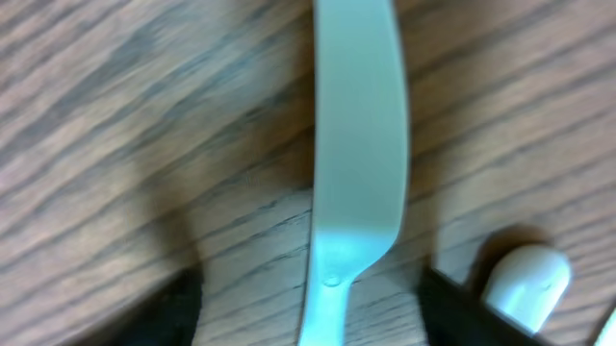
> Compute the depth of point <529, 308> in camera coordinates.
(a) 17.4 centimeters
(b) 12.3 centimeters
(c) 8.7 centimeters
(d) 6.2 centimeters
(c)
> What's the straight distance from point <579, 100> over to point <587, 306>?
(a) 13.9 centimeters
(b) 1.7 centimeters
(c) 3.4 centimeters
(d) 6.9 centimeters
(d)
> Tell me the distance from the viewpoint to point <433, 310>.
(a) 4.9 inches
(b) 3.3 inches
(b)
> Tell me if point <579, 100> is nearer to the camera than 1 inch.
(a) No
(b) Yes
(a)
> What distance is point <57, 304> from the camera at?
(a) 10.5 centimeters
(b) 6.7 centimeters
(a)
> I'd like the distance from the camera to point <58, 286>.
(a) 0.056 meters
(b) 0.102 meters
(b)
